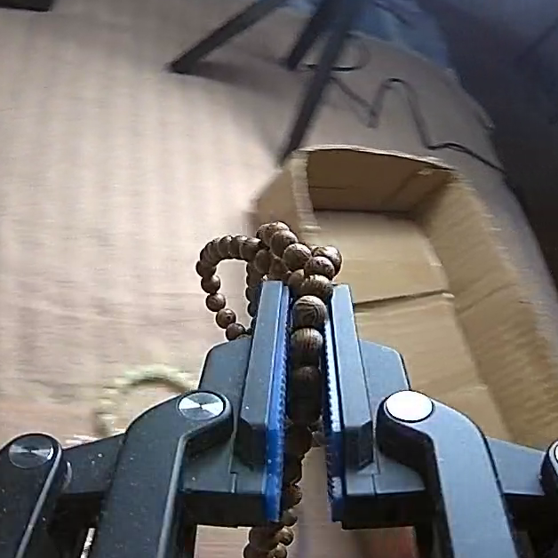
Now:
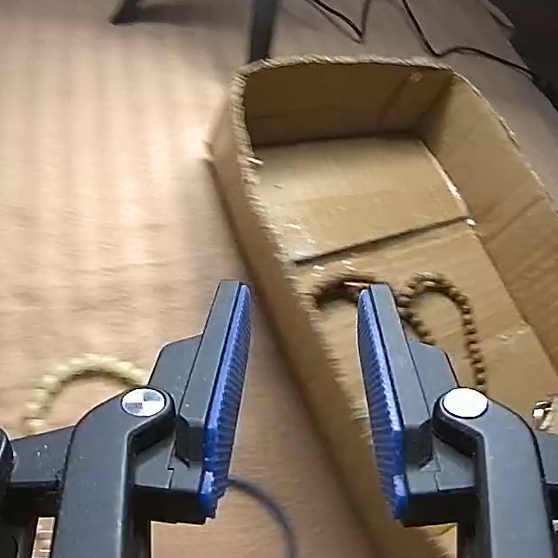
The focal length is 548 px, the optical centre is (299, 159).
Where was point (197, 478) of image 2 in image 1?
on the gripper
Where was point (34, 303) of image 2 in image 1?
[107, 314]
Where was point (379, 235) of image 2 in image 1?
[381, 296]
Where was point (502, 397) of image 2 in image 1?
hidden
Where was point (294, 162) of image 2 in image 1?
[320, 226]
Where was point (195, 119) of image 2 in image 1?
[242, 175]
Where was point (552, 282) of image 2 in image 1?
[509, 352]
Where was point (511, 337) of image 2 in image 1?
[471, 391]
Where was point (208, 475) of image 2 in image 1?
on the gripper
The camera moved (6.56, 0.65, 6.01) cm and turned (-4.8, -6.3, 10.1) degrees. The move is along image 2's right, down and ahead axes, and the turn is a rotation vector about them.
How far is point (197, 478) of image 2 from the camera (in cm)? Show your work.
Same point in image 1: it moves with the camera, so can't triangulate
Depth by eye ~ 6.7 cm
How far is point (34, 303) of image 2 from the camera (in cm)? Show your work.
Same point in image 1: (107, 314)
Lens distortion: too large to triangulate
Depth by eye ~ 22.6 cm
